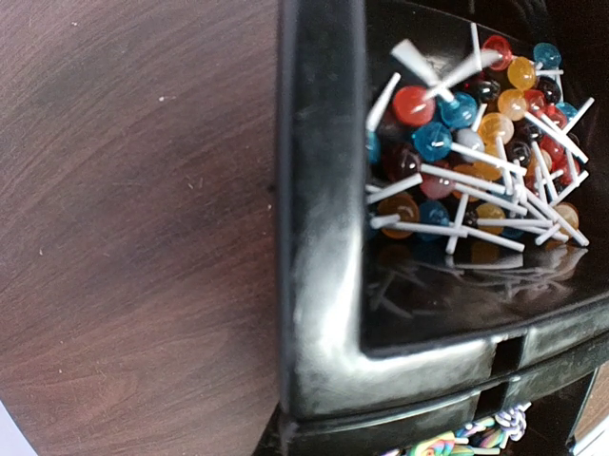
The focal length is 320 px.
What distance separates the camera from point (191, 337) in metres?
0.17

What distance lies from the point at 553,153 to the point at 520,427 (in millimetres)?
139

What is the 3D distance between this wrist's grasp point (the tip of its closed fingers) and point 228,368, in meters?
0.10

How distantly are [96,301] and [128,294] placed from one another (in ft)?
0.09

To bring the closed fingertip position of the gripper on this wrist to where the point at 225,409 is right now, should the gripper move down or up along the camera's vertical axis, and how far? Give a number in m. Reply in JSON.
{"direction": "down", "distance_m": 0.055}

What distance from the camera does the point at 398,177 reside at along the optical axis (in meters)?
0.11

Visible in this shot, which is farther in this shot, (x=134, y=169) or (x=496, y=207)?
(x=134, y=169)

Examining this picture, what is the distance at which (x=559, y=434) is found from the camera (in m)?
0.12

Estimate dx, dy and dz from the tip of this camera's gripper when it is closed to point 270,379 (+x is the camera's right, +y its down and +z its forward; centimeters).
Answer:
(-2.6, 3.1, 8.2)

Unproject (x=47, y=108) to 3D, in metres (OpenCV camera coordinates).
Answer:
(-0.181, -0.088, 0.155)

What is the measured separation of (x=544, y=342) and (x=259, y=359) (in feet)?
0.51

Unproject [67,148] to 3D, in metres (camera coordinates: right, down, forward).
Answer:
(-0.157, -0.057, 0.158)

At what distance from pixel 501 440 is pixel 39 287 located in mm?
299

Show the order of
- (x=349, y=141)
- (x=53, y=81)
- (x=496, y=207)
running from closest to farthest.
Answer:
(x=349, y=141), (x=496, y=207), (x=53, y=81)

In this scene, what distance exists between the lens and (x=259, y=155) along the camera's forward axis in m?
0.17

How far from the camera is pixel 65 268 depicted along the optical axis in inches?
6.45

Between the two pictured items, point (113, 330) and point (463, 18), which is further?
point (113, 330)

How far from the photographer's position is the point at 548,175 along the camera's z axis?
111 mm

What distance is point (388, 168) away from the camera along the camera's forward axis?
111 millimetres

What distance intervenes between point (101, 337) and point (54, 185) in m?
0.10

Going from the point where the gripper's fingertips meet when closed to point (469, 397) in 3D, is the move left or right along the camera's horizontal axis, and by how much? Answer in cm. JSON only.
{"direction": "right", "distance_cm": 2.7}

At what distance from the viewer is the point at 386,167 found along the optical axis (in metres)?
0.11

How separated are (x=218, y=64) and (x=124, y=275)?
0.442 ft

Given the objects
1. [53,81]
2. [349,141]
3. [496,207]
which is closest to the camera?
[349,141]

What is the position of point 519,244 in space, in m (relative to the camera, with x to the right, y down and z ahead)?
(0.081, 0.003, 0.108)

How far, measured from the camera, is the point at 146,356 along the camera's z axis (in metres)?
0.17
